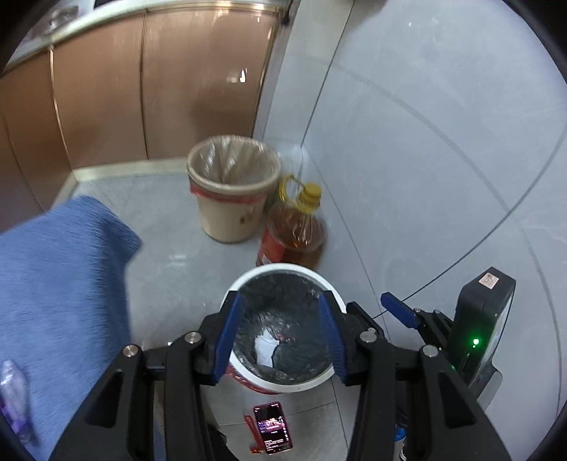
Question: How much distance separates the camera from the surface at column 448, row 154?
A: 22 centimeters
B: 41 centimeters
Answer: A

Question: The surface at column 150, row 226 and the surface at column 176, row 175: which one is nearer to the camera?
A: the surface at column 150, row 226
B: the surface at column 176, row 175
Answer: A

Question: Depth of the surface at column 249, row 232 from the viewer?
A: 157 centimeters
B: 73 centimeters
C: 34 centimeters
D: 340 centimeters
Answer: B

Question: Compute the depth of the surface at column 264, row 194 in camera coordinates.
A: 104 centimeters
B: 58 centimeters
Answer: B

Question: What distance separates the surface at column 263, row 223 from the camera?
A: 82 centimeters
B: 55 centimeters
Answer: A

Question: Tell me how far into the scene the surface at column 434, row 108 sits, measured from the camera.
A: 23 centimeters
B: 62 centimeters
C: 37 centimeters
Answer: A

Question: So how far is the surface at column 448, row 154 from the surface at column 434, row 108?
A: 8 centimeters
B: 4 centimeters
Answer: A

